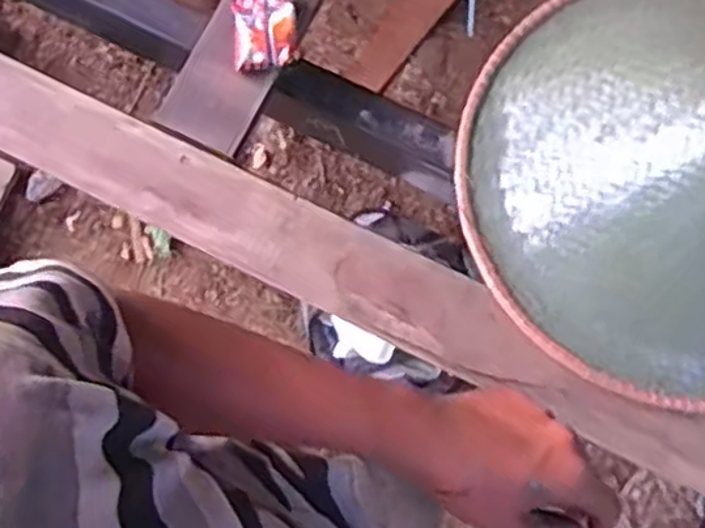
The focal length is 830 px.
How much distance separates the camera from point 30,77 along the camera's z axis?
31.84 inches

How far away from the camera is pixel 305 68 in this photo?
88.4 cm

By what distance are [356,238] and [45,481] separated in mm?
605

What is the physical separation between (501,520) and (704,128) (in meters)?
0.386

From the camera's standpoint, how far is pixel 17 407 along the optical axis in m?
0.208

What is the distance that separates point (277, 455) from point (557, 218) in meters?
0.351

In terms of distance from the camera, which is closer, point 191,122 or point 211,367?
point 211,367

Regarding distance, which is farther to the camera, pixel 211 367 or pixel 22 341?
pixel 211 367

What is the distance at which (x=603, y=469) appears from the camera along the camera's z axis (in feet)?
4.998

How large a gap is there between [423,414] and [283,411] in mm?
85

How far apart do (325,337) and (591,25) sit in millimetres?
760

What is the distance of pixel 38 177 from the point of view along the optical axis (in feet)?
4.944

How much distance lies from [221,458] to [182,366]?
0.091 m

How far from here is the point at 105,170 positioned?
0.798 meters

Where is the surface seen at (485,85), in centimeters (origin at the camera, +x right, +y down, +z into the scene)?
(12.8, -17.7, 82.6)

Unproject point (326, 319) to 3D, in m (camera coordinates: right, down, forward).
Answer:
(-0.050, 0.092, 1.413)

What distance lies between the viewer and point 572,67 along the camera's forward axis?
807mm

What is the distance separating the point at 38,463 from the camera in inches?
8.12

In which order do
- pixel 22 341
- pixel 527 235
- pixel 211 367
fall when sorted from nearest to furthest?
pixel 22 341
pixel 211 367
pixel 527 235

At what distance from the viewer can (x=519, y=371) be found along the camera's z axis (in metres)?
0.793

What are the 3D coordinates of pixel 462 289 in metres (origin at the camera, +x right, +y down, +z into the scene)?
(0.101, 0.023, 0.808)

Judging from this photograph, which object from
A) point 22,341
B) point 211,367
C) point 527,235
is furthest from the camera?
point 527,235
